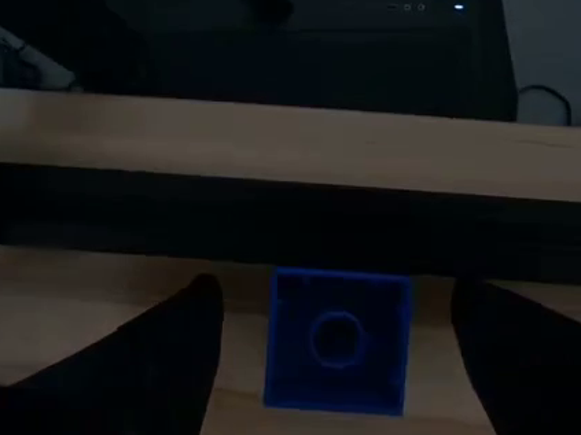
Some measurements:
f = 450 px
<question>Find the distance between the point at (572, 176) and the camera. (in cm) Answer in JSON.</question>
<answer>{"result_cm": 11.8}</answer>
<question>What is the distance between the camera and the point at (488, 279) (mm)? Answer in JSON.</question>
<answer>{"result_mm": 109}</answer>
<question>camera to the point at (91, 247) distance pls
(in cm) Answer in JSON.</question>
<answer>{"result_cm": 11.0}</answer>
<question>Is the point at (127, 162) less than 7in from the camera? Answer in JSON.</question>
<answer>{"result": true}</answer>
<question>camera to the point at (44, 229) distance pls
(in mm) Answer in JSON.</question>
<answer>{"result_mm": 107}</answer>
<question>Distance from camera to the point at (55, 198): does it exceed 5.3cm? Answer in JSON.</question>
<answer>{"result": true}</answer>
